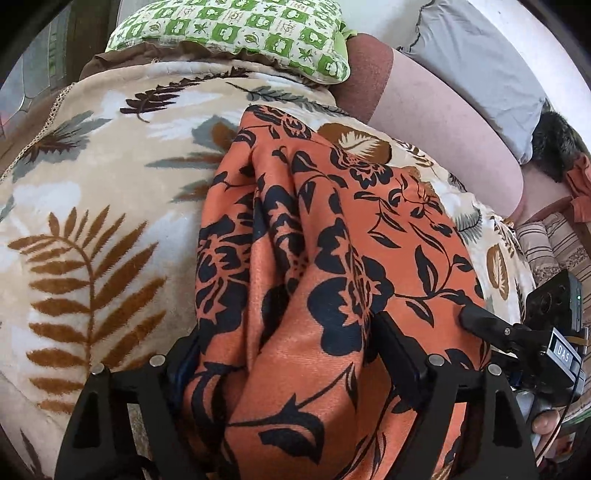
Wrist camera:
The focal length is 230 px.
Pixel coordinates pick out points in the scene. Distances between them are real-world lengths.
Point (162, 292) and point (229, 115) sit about 8 in from each other.
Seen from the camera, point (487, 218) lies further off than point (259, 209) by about 11 in.
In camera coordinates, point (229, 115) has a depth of 9 in.
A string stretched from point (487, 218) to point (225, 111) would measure 22 in.
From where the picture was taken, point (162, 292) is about 4 in away.
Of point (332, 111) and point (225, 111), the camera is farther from point (332, 111).
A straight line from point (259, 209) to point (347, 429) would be 4 in long.
